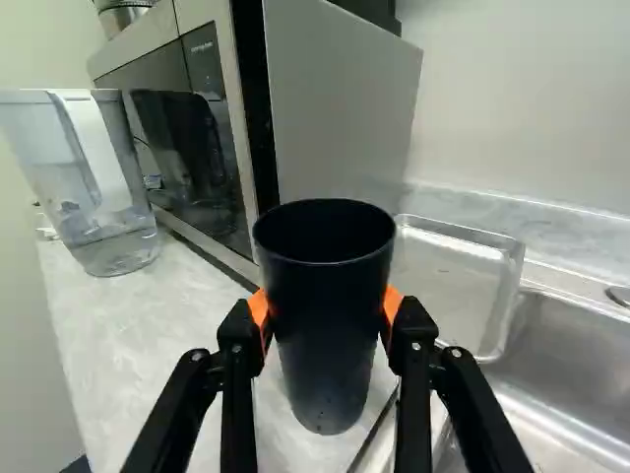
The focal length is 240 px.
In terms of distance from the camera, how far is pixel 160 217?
0.460m

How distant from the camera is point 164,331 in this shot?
279 millimetres

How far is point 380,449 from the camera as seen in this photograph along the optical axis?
178 millimetres

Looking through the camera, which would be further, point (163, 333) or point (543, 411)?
point (543, 411)

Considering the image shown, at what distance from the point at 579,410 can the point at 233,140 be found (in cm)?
59.1

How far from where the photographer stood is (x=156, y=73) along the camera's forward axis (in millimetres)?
258

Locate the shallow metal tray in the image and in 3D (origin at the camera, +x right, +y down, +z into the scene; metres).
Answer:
[458,266], at (0.220, 0.032, 0.388)

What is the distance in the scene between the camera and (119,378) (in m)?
0.229

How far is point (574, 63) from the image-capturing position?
0.334 m

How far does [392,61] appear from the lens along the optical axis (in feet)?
1.084

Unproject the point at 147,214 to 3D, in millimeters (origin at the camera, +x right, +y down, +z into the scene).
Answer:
(-286, -53, 377)

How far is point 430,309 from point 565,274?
0.864 feet

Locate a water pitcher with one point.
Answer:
[94, 188]

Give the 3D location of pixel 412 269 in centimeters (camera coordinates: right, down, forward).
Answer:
(14.4, 3.6, 38.3)

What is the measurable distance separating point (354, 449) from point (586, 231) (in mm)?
489

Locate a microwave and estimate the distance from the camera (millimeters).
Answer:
(335, 98), 266 millimeters

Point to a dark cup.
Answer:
(330, 296)

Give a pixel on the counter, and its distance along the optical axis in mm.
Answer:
[128,346], 261 mm

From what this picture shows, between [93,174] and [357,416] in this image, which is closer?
[357,416]

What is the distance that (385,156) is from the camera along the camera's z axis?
40.4 centimetres

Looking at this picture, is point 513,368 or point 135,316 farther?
point 513,368

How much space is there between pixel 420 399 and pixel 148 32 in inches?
15.34
